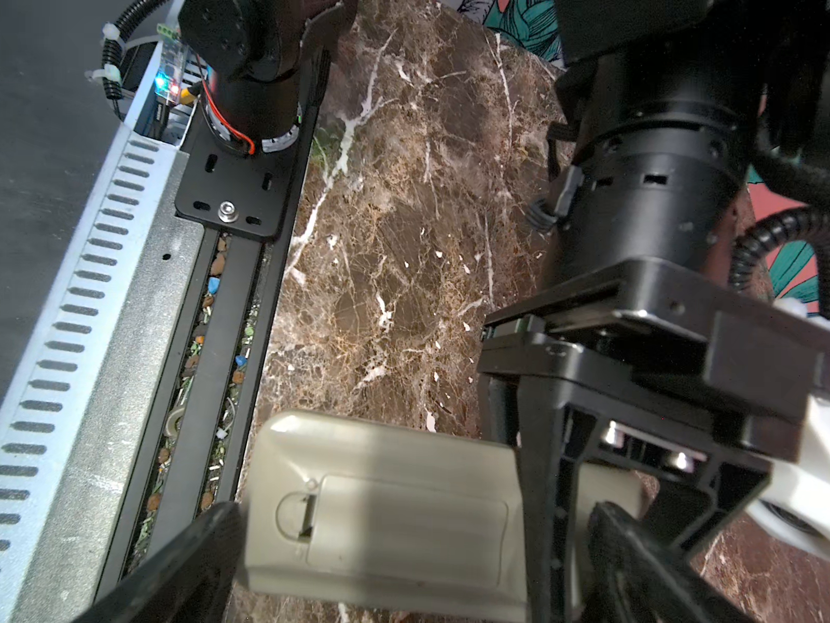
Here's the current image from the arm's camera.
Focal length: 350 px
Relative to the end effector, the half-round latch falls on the left.
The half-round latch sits 3.8 inches from the camera.
